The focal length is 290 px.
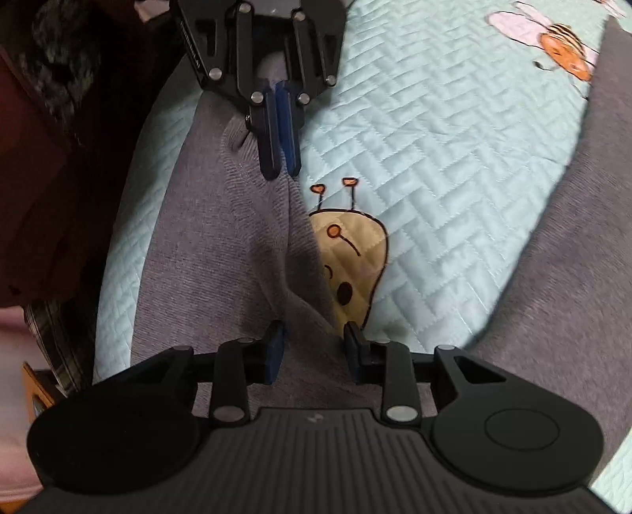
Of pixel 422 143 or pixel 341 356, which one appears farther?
pixel 422 143

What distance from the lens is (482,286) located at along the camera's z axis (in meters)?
0.165

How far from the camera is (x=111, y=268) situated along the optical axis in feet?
0.848

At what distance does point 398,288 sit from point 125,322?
253 mm

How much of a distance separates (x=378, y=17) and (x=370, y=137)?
6.51 inches

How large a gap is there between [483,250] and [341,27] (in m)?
0.183

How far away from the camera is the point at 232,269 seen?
0.175 metres

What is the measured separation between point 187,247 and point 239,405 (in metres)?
0.150

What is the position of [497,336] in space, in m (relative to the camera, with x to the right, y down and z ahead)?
(0.105, 0.045, 0.144)

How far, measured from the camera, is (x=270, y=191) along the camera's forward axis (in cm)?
17.7

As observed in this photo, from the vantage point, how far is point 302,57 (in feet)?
0.510

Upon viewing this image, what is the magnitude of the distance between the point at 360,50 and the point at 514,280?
0.764 ft

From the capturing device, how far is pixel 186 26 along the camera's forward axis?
11.7 cm

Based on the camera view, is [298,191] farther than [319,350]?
Yes

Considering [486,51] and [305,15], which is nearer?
[305,15]

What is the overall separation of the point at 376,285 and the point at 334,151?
4.03 inches

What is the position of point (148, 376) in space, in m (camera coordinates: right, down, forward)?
(-0.048, 0.033, 0.069)

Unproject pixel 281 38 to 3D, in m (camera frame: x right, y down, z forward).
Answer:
(-0.025, -0.152, 0.160)

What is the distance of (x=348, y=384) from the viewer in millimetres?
148

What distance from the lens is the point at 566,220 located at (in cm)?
14.8

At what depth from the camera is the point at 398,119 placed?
0.652ft
